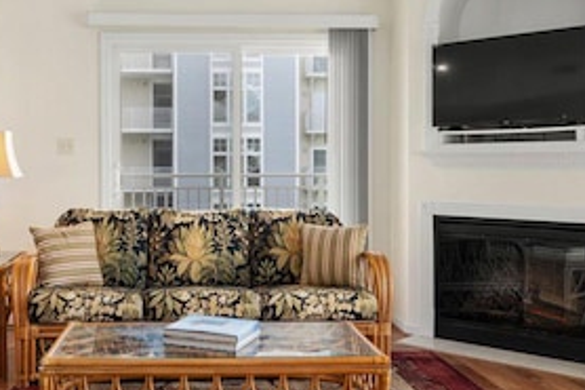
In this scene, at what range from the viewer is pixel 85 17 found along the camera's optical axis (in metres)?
4.63

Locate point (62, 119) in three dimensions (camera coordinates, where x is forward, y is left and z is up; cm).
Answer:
(462, 156, 51)

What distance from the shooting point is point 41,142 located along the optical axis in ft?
15.1

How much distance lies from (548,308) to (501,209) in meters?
0.61

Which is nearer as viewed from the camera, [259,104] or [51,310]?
[51,310]

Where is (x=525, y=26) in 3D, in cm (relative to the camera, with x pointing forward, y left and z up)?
(472, -140, 104)

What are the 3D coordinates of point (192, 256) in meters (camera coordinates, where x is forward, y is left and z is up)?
(3.94, 0.57, -0.34)

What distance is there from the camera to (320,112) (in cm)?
516

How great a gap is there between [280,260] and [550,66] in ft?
6.07

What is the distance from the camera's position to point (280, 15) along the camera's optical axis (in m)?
4.85

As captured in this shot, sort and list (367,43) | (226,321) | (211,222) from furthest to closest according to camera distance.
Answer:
(367,43)
(211,222)
(226,321)

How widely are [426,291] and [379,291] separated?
3.81ft

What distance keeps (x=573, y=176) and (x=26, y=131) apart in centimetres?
333

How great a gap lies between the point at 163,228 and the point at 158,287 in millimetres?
418

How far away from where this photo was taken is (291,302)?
3.55 m

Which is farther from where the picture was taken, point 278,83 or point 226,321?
point 278,83

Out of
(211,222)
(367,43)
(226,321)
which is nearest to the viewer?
(226,321)

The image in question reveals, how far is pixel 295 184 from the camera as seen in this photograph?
5144 millimetres

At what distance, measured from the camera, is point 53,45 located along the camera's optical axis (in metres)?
4.61

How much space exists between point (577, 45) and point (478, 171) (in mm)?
860

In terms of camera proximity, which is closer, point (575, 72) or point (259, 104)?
point (575, 72)

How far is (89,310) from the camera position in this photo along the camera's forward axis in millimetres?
3317

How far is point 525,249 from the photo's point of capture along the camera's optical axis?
14.6 ft
